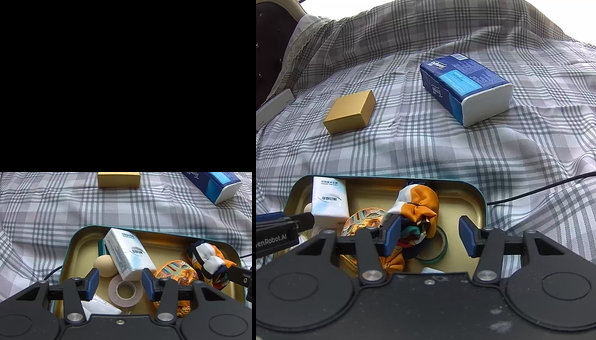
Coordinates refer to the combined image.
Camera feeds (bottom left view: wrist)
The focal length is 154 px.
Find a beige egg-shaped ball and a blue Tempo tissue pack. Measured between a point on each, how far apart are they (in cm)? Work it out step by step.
Beige egg-shaped ball: at (104, 266), depth ≈ 21.0 cm
Blue Tempo tissue pack: at (207, 174), depth ≈ 27.9 cm
Offset across the image ≈ 27.7 cm
Depth offset = 27.9 − 21.0 = 6.9 cm
Total distance = √(offset across the image² + depth offset²) = √(27.7² + 6.9²) = 28.5 cm
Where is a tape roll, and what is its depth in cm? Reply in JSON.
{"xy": [126, 291], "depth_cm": 21.4}
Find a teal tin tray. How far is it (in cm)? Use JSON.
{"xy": [86, 233], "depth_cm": 24.7}
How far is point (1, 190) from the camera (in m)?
0.33
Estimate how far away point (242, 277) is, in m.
0.13
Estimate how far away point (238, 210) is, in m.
0.29
